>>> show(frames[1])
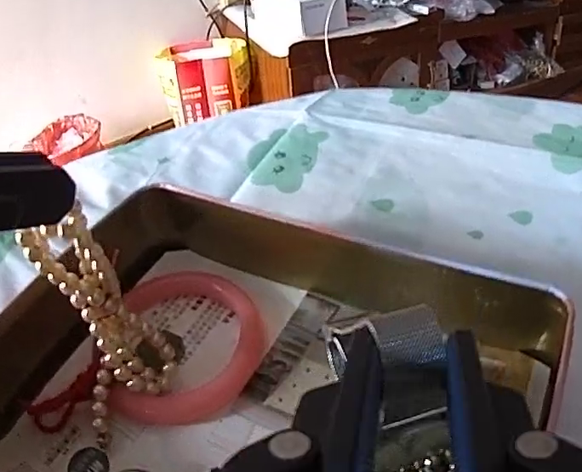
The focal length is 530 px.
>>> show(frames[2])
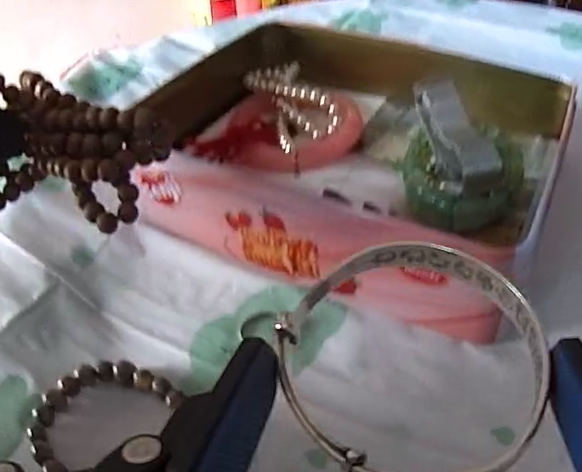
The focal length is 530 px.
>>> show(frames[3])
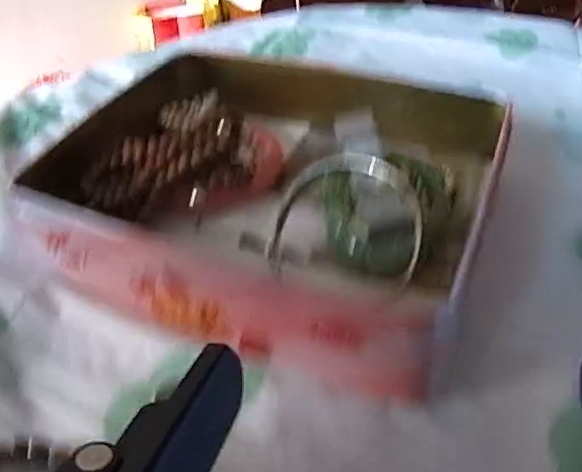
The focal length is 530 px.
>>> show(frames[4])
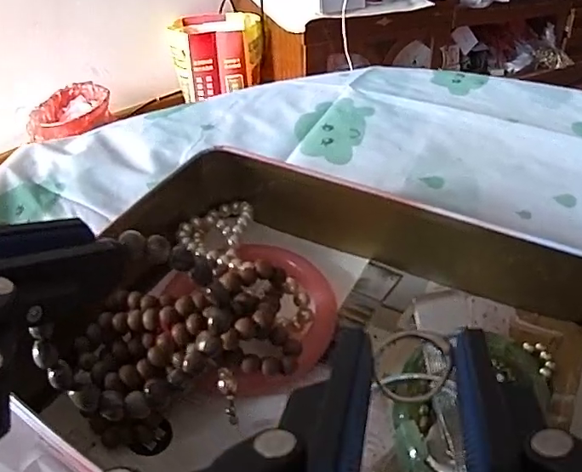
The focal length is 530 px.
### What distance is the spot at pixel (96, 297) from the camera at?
0.5 feet.

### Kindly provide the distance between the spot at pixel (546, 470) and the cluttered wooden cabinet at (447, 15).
4.5 feet.

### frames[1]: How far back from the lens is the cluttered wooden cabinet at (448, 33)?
4.2 feet.

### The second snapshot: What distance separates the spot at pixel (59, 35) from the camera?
4.5 feet.

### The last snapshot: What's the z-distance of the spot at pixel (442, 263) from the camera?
0.7 feet.

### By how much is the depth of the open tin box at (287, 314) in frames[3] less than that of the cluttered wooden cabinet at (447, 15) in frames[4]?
3.5 feet.

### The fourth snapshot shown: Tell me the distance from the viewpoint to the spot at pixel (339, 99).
1.1 feet.

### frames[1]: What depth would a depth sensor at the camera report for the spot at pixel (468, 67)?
4.8 feet.

